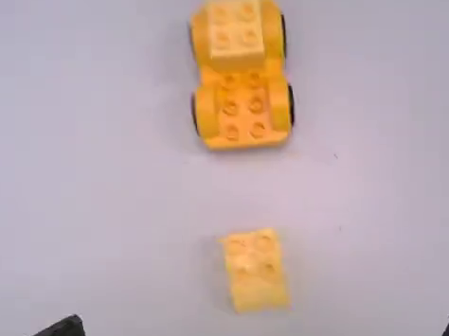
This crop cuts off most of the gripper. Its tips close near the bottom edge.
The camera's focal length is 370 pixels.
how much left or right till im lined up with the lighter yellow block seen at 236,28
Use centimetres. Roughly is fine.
Left by 2 centimetres.
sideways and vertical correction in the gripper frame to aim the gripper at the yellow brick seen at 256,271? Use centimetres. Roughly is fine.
Left by 1 centimetre, down by 6 centimetres.
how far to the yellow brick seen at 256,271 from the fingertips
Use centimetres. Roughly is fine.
Roughly 12 centimetres.
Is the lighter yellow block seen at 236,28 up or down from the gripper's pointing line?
Up.
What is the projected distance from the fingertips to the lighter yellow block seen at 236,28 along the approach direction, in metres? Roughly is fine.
Roughly 0.17 metres.
